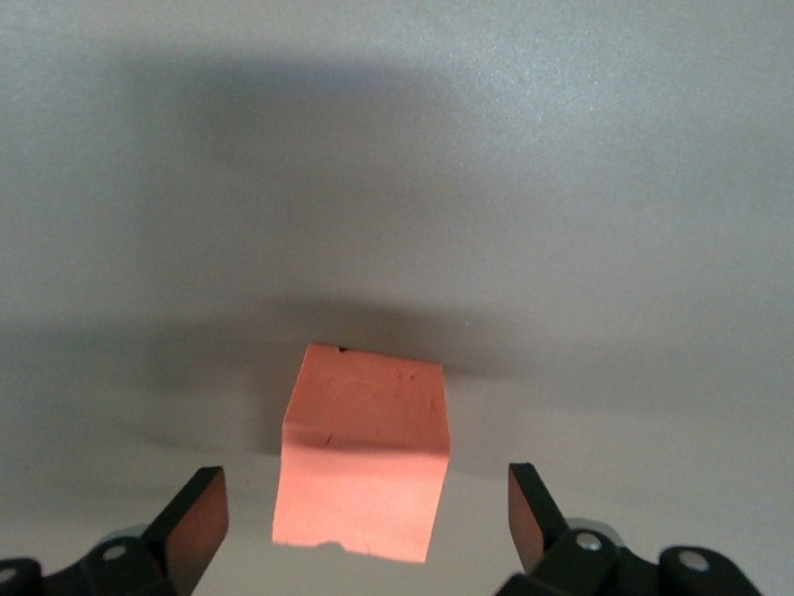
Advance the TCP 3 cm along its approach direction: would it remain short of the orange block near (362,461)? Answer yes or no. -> no
